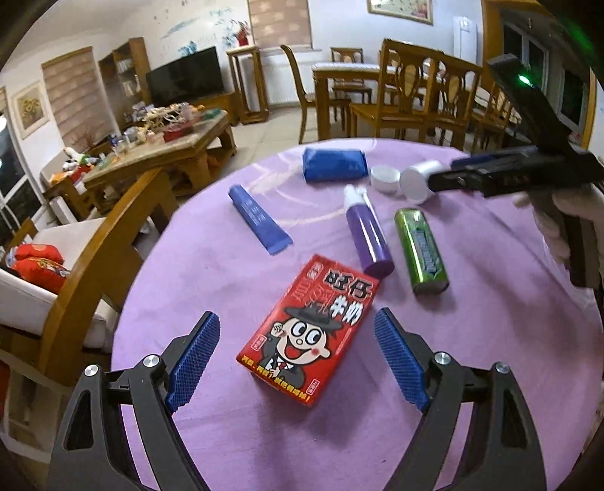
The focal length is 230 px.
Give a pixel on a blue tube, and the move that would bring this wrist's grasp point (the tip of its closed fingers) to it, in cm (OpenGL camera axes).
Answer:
(261, 219), offset (-3.5, 6.7, -9.1)

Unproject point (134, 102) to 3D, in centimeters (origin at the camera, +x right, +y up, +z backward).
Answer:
(-269.4, 249.3, -252.4)

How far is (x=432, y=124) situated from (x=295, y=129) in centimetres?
157.1

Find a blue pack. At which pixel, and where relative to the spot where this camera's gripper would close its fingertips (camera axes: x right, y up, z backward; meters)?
(334, 164), offset (0.044, 0.139, -0.130)

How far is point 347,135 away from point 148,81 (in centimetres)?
315.8

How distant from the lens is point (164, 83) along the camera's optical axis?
235.4 cm

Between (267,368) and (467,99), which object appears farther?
(467,99)

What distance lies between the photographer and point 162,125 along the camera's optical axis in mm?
1582

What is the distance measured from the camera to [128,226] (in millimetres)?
632

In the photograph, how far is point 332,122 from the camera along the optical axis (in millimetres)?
2470

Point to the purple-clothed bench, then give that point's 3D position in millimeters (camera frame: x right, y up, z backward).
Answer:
(227, 434), at (-42, -108, -103)

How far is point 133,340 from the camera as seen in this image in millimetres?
146

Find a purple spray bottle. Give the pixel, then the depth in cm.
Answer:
(366,238), 17.2 cm

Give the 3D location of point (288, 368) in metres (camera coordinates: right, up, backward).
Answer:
(-0.004, -0.057, -0.105)

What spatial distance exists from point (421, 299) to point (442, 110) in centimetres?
191.2

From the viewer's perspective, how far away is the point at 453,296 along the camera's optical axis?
0.153 m

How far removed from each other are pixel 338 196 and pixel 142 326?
234 mm

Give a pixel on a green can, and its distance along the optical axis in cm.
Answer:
(421, 251), 16.1 cm

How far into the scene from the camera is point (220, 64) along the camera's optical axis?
7.558 ft

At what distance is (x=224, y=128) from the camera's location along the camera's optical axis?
1.787 meters

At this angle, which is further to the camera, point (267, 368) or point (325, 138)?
point (325, 138)

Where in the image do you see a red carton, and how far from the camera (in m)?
[310,332], 0.118 m

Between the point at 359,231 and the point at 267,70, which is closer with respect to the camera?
the point at 359,231
